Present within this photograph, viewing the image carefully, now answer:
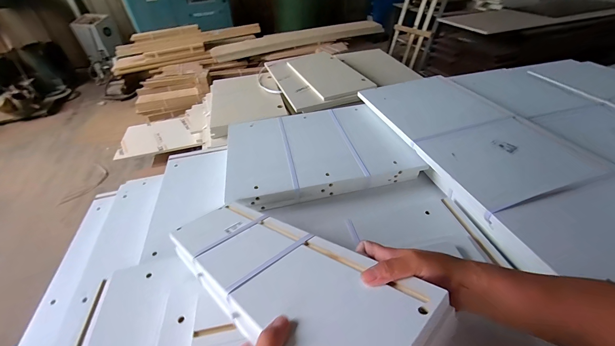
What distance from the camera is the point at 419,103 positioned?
95.6 cm

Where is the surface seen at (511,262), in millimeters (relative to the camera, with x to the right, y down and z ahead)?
(413, 180, 539)

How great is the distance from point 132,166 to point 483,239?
100.61 inches

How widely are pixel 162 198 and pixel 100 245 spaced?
0.204 meters

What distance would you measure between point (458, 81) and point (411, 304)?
993 mm

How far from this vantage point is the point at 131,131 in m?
1.879

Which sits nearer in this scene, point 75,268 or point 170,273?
point 170,273

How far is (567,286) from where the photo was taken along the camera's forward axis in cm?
29.5

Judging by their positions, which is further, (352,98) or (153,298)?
(352,98)

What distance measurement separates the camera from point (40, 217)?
189.7 cm

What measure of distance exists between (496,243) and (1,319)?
87.64 inches

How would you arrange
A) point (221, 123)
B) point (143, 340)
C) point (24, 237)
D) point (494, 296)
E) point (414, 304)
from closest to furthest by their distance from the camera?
point (414, 304), point (494, 296), point (143, 340), point (221, 123), point (24, 237)

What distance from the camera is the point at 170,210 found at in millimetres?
760

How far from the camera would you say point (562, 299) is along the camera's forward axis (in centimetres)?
28.4

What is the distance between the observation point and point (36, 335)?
1.896 feet

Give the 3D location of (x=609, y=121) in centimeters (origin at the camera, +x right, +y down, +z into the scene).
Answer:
(86.1, -14.6, 76.0)

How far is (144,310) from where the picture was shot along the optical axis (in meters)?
0.499

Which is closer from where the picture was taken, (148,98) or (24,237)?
(24,237)

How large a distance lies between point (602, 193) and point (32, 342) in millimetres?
1273

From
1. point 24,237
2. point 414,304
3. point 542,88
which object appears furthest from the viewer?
point 24,237

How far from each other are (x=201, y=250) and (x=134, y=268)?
0.244 m

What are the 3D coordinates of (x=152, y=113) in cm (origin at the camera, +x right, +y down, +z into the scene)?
(-135.1, -51.5, 232.0)

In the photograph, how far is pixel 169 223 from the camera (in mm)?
729
